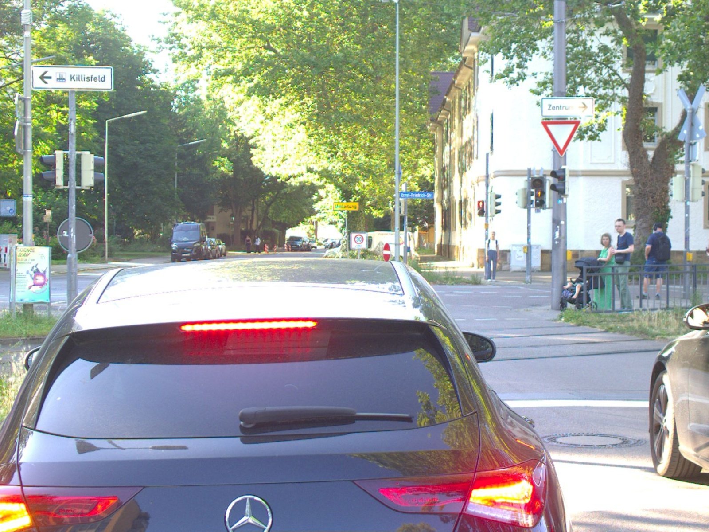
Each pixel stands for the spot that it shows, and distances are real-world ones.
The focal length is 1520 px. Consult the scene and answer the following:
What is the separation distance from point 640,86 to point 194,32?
85.5 feet

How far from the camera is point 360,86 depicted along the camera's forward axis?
61.9m

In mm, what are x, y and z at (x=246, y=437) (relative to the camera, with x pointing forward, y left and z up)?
(3652, 261, -411)

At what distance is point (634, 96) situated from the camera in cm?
4854

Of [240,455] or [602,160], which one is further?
[602,160]

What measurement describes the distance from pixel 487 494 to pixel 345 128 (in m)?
62.7

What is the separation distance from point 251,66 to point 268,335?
6840 centimetres

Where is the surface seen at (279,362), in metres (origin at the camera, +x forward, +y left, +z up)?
(4.12, 0.20, -0.26)

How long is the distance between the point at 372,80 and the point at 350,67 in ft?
3.44

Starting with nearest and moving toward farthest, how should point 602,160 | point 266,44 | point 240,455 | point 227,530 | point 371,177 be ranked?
point 227,530, point 240,455, point 602,160, point 371,177, point 266,44

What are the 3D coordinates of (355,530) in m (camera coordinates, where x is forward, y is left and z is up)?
(3.68, 0.00, -0.64)

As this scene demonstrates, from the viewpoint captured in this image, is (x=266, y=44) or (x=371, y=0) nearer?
(x=371, y=0)

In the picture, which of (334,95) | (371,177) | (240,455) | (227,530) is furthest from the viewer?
(334,95)

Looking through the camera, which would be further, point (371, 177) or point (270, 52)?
point (270, 52)

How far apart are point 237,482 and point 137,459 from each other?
0.81ft

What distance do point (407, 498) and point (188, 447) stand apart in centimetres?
55

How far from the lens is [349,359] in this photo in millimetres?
4110

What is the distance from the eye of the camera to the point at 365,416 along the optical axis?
12.7ft

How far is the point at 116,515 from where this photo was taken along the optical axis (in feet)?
11.7

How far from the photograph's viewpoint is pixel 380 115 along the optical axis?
65194 millimetres

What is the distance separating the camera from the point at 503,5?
154 ft

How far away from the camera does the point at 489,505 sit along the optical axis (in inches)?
145

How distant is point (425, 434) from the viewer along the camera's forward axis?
384 cm
